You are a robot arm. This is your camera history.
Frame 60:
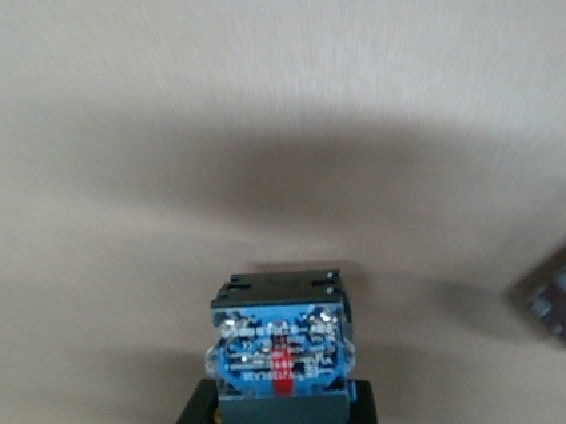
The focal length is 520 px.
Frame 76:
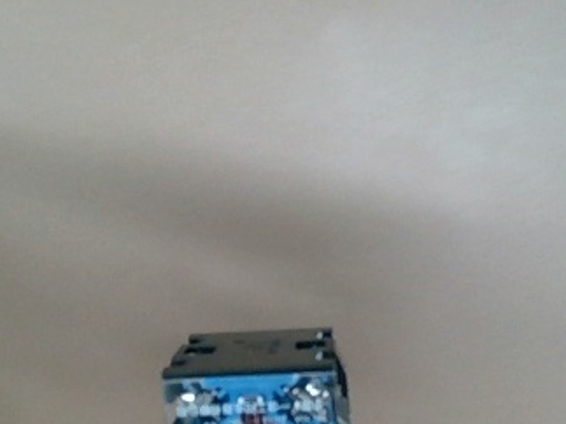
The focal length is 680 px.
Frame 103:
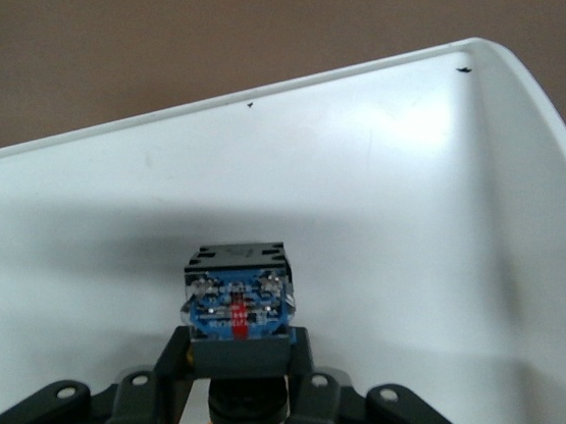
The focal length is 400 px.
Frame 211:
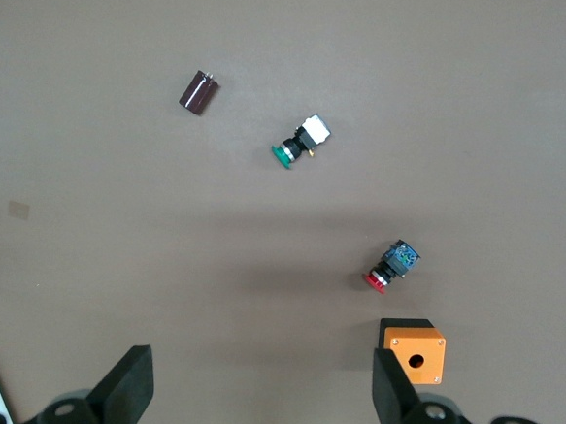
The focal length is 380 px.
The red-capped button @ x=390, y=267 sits 53.9 centimetres from the camera.
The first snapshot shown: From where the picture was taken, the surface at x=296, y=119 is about 16.0 centimetres away.
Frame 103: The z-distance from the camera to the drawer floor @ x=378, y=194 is 18.4 centimetres.
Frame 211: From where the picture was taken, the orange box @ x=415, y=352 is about 51.9 centimetres away.
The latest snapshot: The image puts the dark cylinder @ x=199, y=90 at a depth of 49.9 centimetres.
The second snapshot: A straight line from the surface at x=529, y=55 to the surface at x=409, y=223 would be 10.8 centimetres long.
